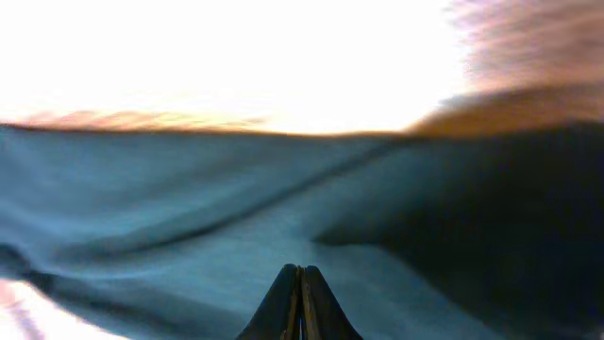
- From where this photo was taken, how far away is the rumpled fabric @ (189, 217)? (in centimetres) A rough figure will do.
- 15 centimetres
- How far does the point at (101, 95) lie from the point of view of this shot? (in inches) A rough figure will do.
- 6 inches
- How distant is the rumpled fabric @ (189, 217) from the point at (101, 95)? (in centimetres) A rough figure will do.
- 8 centimetres
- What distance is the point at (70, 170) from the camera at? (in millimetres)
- 181 millimetres
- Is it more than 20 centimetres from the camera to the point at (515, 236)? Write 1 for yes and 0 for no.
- 0
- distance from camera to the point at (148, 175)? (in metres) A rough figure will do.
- 0.15 metres
